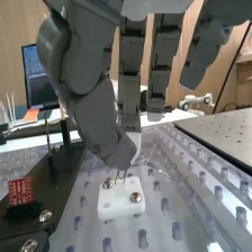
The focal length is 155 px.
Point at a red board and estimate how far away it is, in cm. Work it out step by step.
Pixel: (20, 191)
Edge pixels: (9, 192), (31, 192)
Apparent size = 31 - 9 = 22 px
Actual size ≈ 1.9 cm
Distance = focal length × actual size / apparent size = 155 × 1.9 / 22 = 13.4 cm
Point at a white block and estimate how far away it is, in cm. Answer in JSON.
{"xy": [121, 204], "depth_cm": 12.7}
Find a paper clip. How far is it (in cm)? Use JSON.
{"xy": [121, 175], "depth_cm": 16.8}
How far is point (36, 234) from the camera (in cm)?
10.8
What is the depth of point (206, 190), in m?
0.138
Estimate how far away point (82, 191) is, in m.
0.163
